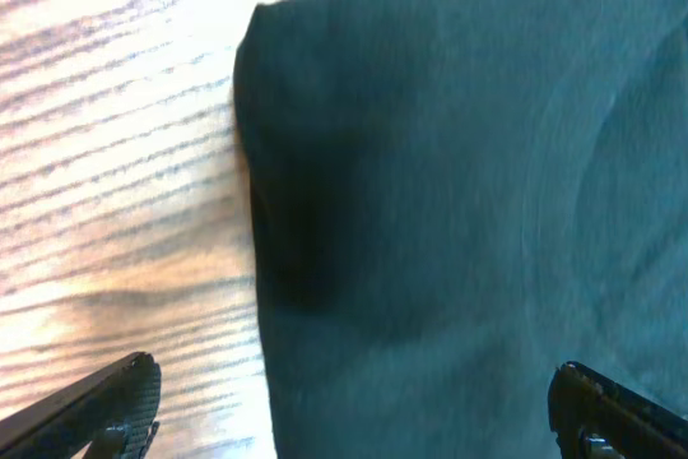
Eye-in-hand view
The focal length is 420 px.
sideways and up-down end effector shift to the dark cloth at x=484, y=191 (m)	0.046 right / 0.020 up
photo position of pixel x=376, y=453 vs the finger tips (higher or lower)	lower
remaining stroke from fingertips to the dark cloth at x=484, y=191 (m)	0.067
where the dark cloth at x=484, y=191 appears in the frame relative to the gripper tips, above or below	above
